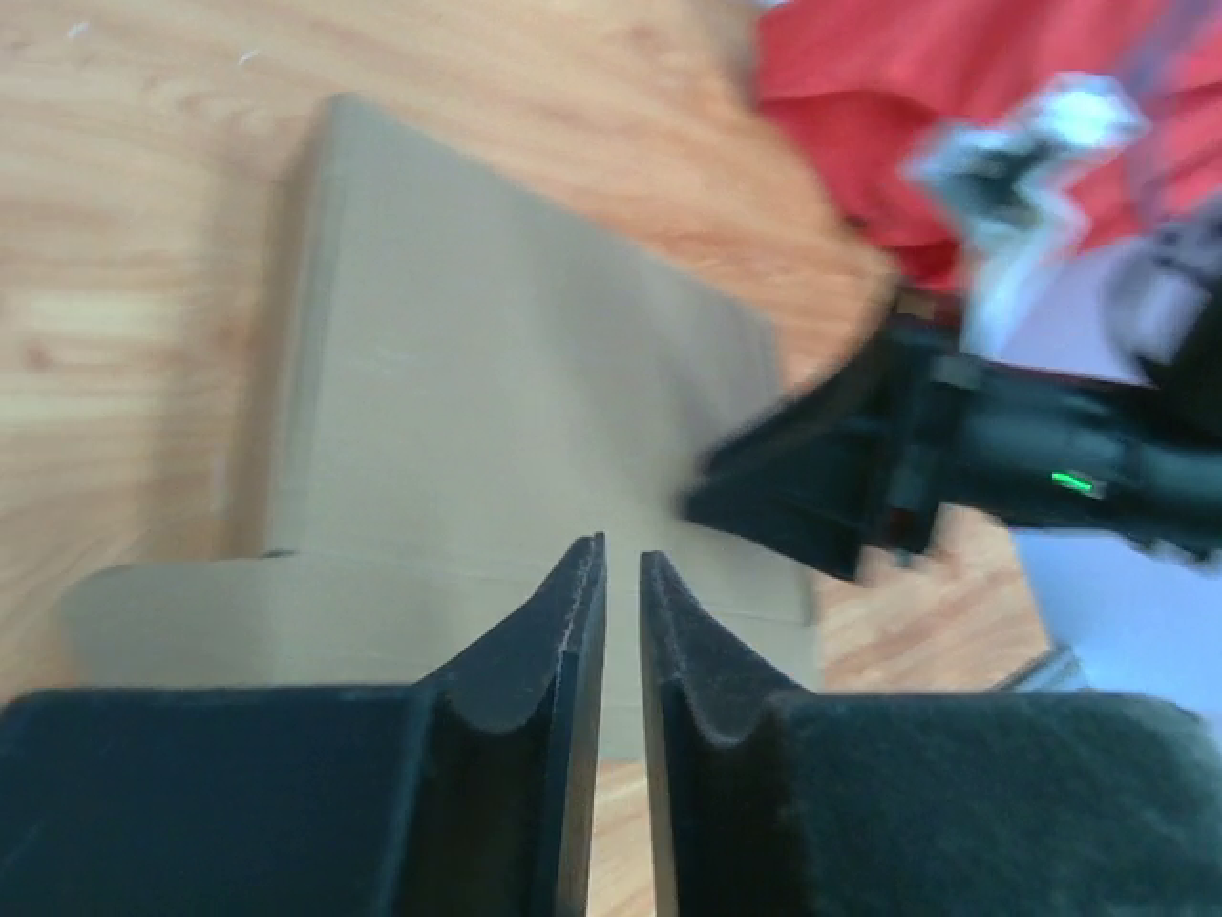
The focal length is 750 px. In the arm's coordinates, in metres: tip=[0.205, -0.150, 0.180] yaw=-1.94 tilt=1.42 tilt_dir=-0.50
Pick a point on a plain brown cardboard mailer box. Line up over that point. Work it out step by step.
Plain brown cardboard mailer box: at (503, 390)
Where the gripper would land: (385, 655)
Error right in the picture ≈ 0.026 m
Error up in the picture ≈ 0.104 m
Picture right, in the arm's axes = (cos(yaw), sin(yaw)) = (cos(-1.94), sin(-1.94)) = (-0.361, -0.933)
Picture up, in the arm's axes = (-sin(yaw), cos(yaw)) = (0.933, -0.361)
Move = error right * picture right + error up * picture up = 0.026 * (-0.361, -0.933) + 0.104 * (0.933, -0.361) = (0.088, -0.062) m
New position = tip + move = (0.205, -0.150) + (0.088, -0.062) = (0.293, -0.212) m
Length of the move = sqrt(0.088^2 + (-0.062)^2) = 0.108 m
Lined up already (within 0.02 m)? 0.108 >= 0.02, so no
